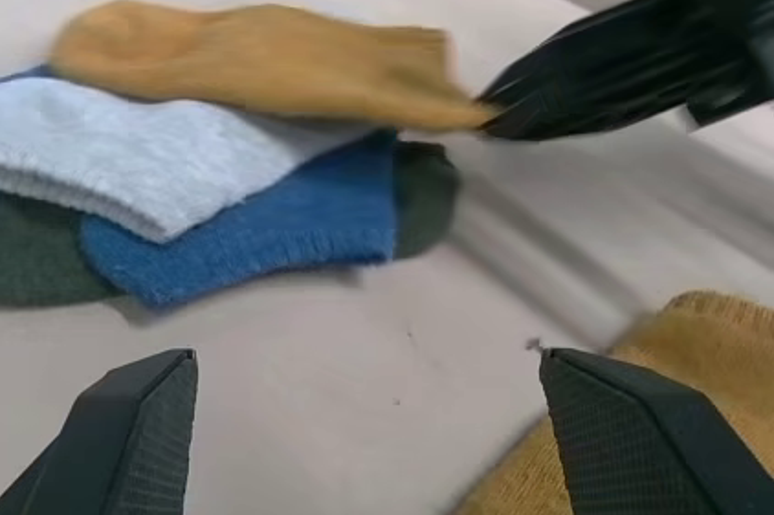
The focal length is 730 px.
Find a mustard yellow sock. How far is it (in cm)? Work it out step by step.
Location: (261, 59)
Edges: (58, 35), (452, 79)
Apparent span = sqrt((452 - 58)^2 + (79 - 35)^2) = 396 px
True span ≈ 15.2 cm
Depth = focal length * true span / apparent span = 730 * 15.2 / 396 = 28.0 cm
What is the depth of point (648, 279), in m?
0.24
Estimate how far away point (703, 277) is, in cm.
24.9
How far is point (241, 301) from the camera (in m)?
0.21
